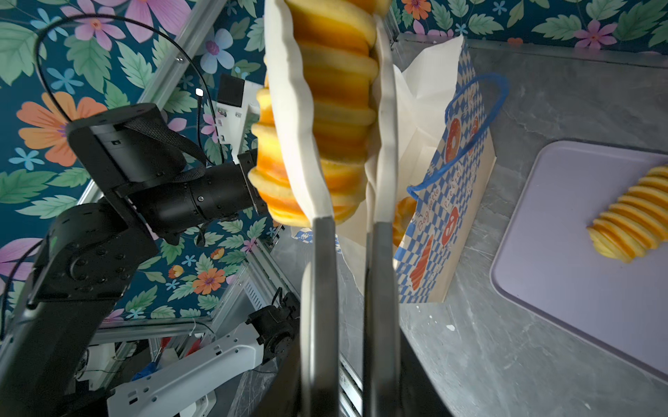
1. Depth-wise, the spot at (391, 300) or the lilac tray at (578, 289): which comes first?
the spot at (391, 300)
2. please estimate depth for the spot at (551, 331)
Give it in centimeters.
34.7 centimeters
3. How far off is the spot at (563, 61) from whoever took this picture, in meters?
0.447 meters
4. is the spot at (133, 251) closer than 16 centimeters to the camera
no
